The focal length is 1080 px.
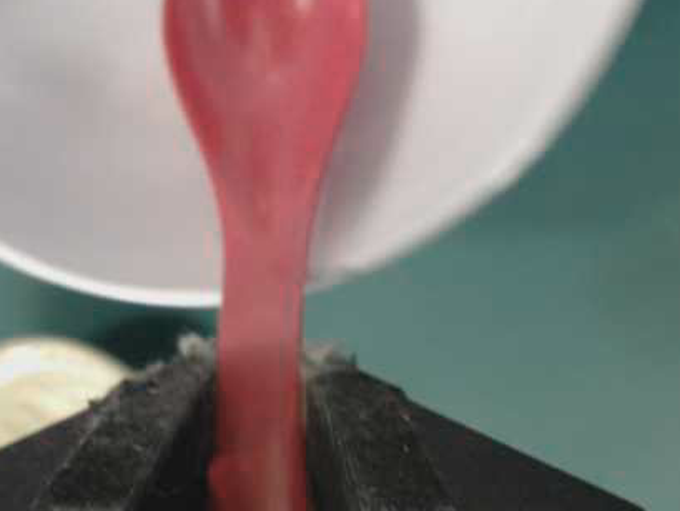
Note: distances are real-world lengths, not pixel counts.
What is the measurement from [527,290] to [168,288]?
9.2cm

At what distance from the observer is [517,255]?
0.245 metres

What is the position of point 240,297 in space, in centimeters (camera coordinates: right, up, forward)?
(-1.5, -0.6, 16.1)

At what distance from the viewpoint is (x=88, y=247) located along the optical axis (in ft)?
0.644

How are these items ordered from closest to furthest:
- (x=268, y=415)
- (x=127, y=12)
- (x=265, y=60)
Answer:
(x=268, y=415) < (x=265, y=60) < (x=127, y=12)

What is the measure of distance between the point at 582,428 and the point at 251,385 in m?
0.121

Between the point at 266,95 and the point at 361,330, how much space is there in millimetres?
92

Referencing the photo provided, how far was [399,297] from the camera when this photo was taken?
25.3 centimetres

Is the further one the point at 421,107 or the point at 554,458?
the point at 554,458

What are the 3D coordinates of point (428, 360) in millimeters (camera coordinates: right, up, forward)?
(21, -25, 256)

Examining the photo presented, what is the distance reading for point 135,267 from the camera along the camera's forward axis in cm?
19.4

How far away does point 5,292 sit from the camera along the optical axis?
0.909 ft

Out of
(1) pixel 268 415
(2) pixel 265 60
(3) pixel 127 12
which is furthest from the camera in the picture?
(3) pixel 127 12

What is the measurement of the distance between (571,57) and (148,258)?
80mm

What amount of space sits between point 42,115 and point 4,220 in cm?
2.8

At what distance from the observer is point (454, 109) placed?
19.6 centimetres

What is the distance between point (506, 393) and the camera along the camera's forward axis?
0.254m

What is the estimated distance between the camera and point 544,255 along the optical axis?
24.4 cm

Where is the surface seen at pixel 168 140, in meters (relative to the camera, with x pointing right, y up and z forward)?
(-0.034, 0.023, 0.215)

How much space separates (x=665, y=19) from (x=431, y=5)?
0.166 ft

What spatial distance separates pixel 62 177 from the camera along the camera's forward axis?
8.11 inches

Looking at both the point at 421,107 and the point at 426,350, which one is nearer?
the point at 421,107

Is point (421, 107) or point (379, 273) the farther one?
point (379, 273)
